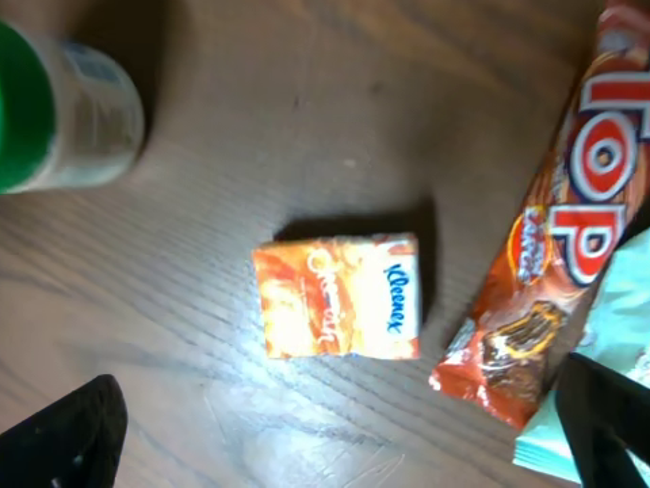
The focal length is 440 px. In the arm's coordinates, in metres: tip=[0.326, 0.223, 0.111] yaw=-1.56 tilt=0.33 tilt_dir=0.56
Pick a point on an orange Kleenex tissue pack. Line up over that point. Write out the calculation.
Orange Kleenex tissue pack: at (339, 282)
Where the gripper would land: (367, 295)
Offset right in the picture: about -0.012 m
Offset up in the picture: about 0.004 m
Picture right, in the arm's axes = (cos(yaw), sin(yaw)) = (cos(-1.56), sin(-1.56)) = (0.011, -1.000)
Picture up, in the arm's axes = (-sin(yaw), cos(yaw)) = (1.000, 0.011)
Move = offset right * picture right + offset up * picture up = -0.012 * (0.011, -1.000) + 0.004 * (1.000, 0.011) = (0.004, 0.012) m
Target = tip + move = (0.326, 0.223) + (0.004, 0.012) = (0.330, 0.235) m
Length of the move = sqrt(0.004^2 + 0.012^2) = 0.013 m
Lined up before moving (within 0.02 m)? 0.013 < 0.02, so yes
